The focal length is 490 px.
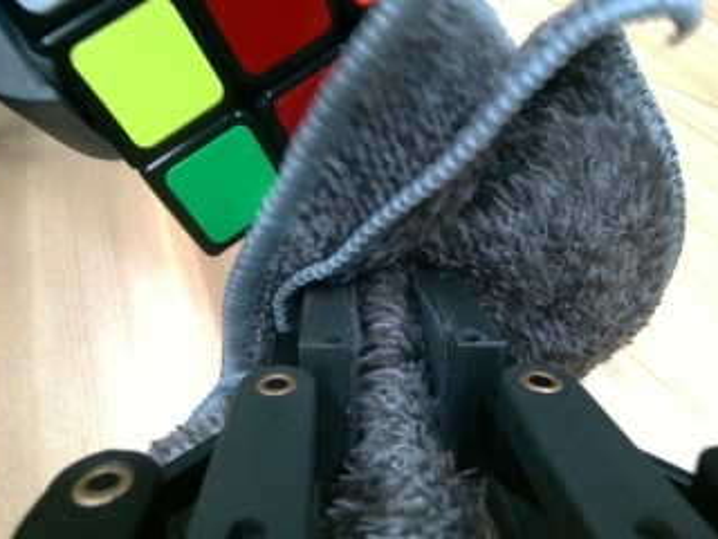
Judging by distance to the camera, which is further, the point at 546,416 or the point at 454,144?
the point at 454,144

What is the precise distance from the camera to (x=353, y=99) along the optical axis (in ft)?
0.255

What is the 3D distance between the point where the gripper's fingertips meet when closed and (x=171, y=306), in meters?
0.113

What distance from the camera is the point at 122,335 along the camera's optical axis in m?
0.186

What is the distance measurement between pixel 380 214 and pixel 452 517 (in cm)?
5.1

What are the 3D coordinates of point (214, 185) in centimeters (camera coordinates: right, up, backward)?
(-3.4, 2.0, -11.4)

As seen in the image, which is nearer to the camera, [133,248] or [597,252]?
[597,252]

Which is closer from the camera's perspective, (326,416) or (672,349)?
(326,416)

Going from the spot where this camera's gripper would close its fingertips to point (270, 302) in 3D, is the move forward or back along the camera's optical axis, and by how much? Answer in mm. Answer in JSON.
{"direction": "back", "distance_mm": 20}

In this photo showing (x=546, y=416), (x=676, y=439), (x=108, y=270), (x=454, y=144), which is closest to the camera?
(x=546, y=416)

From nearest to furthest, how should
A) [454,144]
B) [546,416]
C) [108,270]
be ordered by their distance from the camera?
[546,416] < [454,144] < [108,270]

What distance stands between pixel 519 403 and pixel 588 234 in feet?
0.146

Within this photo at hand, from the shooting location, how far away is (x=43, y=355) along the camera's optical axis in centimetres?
18.2

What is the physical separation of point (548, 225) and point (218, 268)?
14.4cm

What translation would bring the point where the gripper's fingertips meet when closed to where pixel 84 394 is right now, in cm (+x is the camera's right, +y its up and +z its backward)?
(-10.5, -3.7, -6.0)

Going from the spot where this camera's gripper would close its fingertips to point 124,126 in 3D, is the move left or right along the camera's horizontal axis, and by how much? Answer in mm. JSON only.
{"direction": "left", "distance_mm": 53}

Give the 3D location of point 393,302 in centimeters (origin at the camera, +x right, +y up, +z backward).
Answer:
(0.7, -0.6, -9.4)

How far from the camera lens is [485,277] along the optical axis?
0.101 m

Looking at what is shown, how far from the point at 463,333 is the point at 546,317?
3.5cm

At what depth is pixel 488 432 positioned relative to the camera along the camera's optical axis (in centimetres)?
7.4

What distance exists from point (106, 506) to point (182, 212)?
0.247 feet

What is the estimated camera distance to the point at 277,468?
54 millimetres

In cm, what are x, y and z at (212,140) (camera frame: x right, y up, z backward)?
(-3.3, 2.9, -10.8)

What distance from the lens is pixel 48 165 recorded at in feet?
0.797

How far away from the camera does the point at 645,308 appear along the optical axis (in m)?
0.105

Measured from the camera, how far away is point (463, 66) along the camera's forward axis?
80 mm

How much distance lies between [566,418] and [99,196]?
23.1 centimetres
